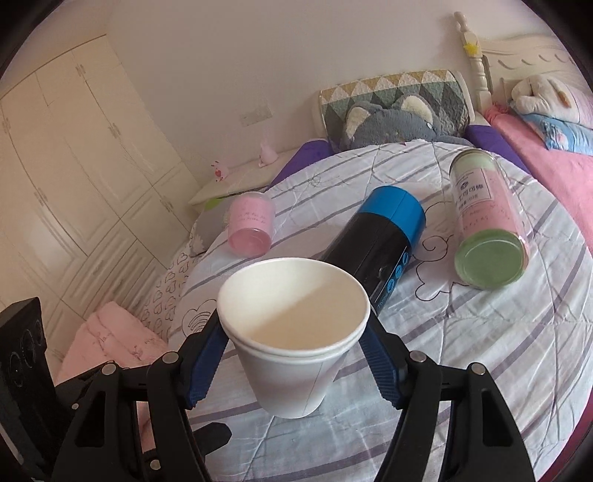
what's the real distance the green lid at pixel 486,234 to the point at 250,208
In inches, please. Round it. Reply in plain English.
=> Around 10 inches.
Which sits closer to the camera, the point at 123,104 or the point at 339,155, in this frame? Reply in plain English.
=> The point at 339,155 is the nearer one.
